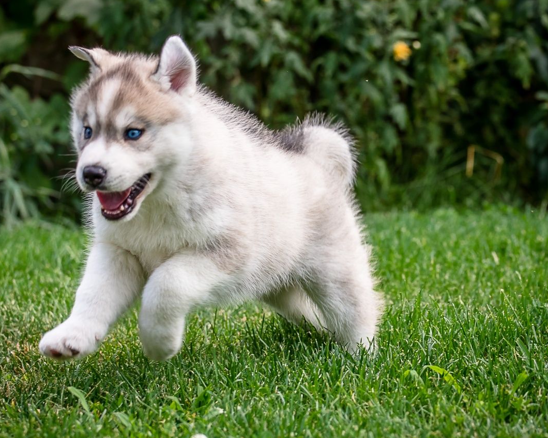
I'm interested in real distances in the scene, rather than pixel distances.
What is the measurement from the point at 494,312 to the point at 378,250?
1355mm

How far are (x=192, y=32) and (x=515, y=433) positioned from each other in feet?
14.3

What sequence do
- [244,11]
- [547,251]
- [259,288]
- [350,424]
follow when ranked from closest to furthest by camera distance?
[350,424] < [259,288] < [547,251] < [244,11]

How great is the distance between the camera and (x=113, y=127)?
2614 millimetres

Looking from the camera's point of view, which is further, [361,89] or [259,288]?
[361,89]

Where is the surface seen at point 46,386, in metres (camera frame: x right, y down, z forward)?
(-0.81, 0.59, 2.80)

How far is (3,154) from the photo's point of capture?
6.25 metres

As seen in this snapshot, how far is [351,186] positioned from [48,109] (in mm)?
3914

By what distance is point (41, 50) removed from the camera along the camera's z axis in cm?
740

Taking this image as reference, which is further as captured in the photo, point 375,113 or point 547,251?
point 375,113

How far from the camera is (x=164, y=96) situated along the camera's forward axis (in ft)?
9.06

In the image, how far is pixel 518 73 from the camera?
6.40 m

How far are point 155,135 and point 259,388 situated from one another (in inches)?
36.7

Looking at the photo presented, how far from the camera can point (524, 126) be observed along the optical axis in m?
6.91

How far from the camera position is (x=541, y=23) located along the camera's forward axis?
6.54 meters

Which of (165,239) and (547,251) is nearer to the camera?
(165,239)

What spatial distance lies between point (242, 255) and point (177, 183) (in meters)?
0.36

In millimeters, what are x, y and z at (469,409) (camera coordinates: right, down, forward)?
(612, 597, 2501)

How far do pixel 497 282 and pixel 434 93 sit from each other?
2.92 metres

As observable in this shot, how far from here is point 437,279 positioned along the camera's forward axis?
13.5 ft

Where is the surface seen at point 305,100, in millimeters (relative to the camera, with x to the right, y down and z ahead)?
(266, -1004, 6716)

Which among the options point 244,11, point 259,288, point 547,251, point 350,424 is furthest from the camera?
point 244,11

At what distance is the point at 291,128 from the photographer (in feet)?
12.5
